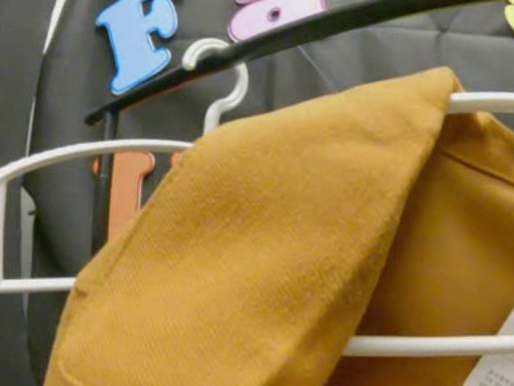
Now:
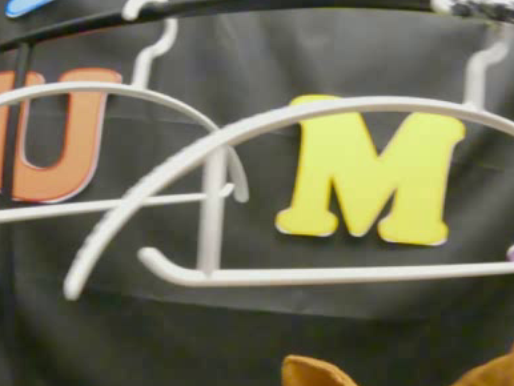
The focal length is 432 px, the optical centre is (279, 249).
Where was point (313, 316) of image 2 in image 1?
out of view
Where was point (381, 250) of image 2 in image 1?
out of view
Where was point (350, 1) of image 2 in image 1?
[419, 5]
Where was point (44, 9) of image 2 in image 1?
[148, 84]
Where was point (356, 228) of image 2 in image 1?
hidden
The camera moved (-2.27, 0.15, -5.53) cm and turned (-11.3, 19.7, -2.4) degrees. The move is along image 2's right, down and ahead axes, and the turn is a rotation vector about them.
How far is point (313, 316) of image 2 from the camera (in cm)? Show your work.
Match in image 1: out of view, so can't triangulate
Estimated depth ≈ 77.2 cm
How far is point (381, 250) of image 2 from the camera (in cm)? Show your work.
Match in image 1: out of view, so can't triangulate
Estimated depth ≈ 74.5 cm
